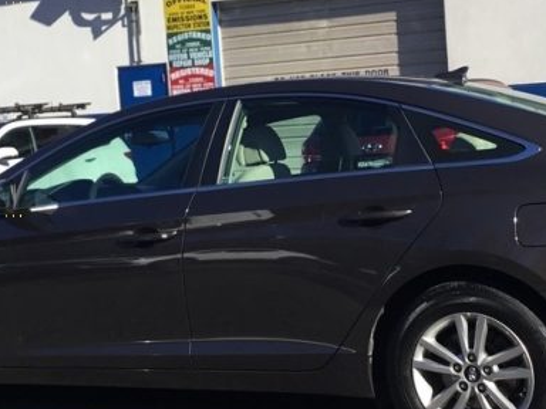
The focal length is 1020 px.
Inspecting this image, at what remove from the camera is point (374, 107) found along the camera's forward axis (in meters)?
4.51

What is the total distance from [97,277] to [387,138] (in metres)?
1.49

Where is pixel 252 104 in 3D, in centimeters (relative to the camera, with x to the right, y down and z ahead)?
(-10, -47, 476)

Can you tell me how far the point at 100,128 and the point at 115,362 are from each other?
113cm

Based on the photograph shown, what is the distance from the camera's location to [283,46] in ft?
52.8

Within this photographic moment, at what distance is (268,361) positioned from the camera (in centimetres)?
451

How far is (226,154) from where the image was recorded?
469 cm

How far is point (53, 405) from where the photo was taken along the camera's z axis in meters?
5.52

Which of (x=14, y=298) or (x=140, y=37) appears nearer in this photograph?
(x=14, y=298)

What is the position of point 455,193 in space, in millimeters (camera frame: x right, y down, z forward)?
(754, -45, 4196)

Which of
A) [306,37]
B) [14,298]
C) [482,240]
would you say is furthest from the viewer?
[306,37]

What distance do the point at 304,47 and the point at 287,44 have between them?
0.97ft

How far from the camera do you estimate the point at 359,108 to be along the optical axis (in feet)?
14.9

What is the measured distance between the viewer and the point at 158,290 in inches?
183

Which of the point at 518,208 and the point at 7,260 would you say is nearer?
the point at 518,208

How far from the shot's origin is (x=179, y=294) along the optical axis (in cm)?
461

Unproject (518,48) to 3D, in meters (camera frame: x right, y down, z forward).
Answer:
(3.48, -2.21, 14.31)

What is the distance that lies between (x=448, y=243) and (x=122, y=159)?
170cm

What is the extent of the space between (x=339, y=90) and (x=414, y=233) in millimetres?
801

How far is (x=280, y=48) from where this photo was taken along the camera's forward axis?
16115 mm

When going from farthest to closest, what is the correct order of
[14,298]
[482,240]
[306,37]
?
[306,37] > [14,298] > [482,240]

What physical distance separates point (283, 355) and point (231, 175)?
2.77 ft

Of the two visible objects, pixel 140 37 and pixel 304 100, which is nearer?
pixel 304 100
